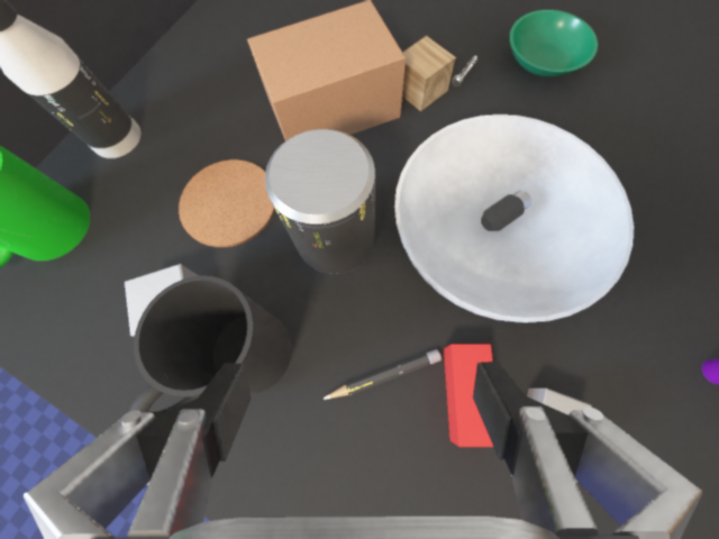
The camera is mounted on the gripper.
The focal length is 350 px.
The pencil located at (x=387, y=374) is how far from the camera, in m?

0.283 m

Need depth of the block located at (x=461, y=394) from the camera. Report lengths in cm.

25.8 cm

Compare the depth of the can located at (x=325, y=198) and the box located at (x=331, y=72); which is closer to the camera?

the can

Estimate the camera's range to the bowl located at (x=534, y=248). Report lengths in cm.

31.8 cm

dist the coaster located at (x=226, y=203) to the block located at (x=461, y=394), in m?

0.275 m

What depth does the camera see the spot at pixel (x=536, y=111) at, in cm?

37.4 cm

